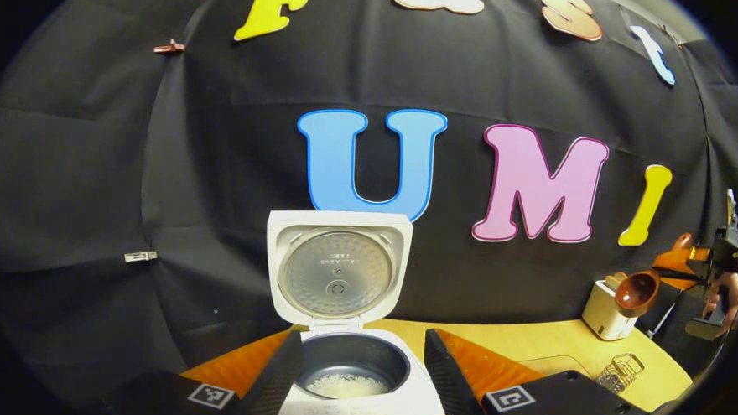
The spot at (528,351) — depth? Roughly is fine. The spot at (528,351) sits 54 centimetres from the camera.
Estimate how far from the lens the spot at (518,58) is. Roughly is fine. The spot at (518,58) sits 47 centimetres from the camera.
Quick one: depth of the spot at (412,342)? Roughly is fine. The spot at (412,342) has a depth from the camera of 65 centimetres.
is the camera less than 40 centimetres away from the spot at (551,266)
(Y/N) N
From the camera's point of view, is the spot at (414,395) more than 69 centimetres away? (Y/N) N
